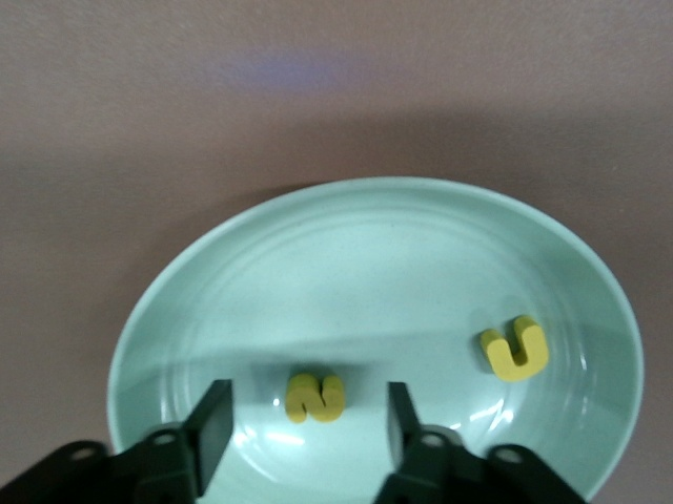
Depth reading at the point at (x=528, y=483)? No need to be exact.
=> 9 centimetres
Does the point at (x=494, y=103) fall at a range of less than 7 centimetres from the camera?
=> no
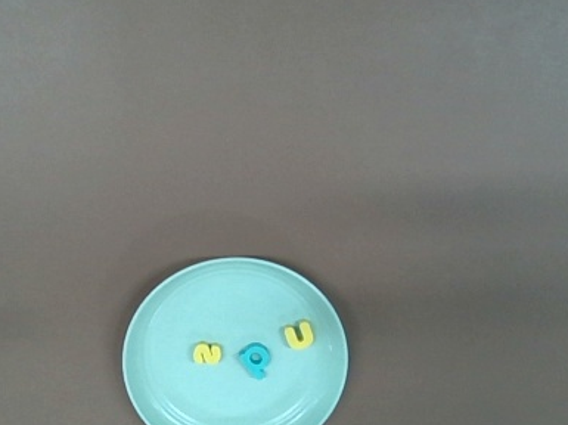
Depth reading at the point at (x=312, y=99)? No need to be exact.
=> 48 centimetres
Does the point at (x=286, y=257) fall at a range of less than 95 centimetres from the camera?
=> yes
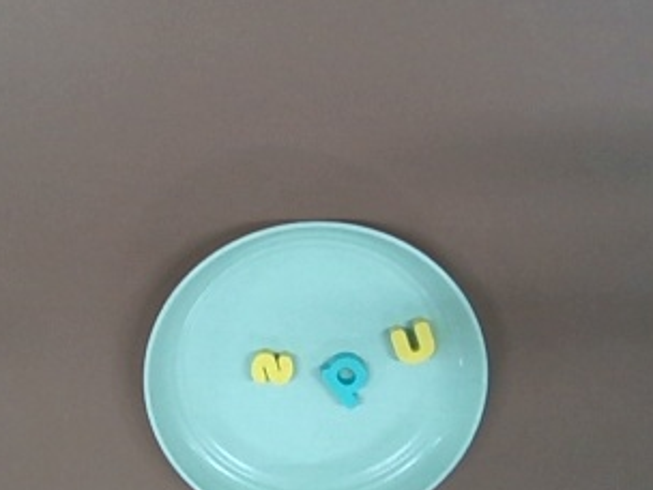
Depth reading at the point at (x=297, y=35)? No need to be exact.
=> 45 centimetres
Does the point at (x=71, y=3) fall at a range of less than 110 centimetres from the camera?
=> yes
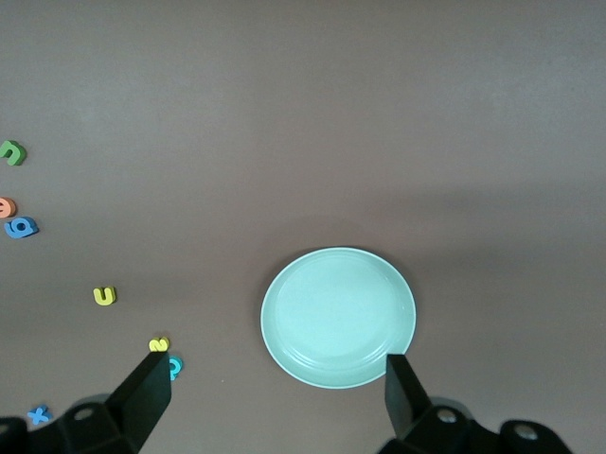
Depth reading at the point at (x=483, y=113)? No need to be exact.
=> 43 centimetres
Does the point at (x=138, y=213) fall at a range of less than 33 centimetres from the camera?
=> no
